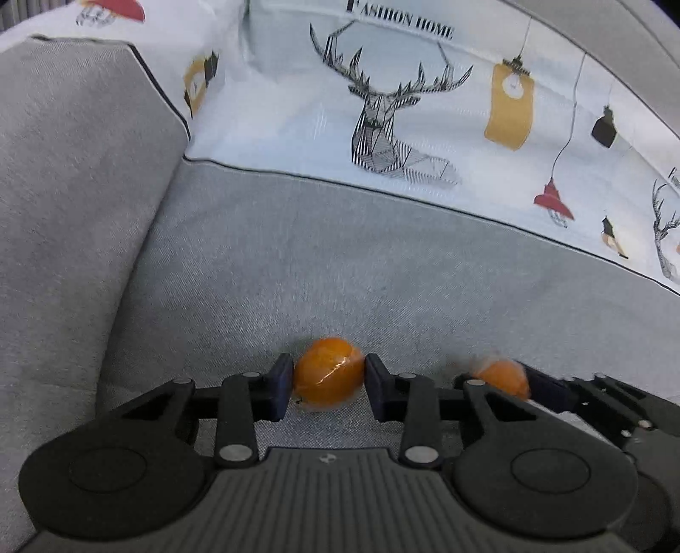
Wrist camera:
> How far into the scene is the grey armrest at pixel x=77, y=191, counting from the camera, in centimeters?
~12.5 centimeters.
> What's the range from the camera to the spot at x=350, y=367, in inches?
~5.6 inches.
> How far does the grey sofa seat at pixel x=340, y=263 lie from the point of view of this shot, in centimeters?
~23.2 centimeters.
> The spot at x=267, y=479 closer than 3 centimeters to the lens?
No.
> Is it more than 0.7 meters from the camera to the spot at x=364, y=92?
No.
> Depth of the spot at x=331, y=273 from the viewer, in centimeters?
~22.6 centimeters.
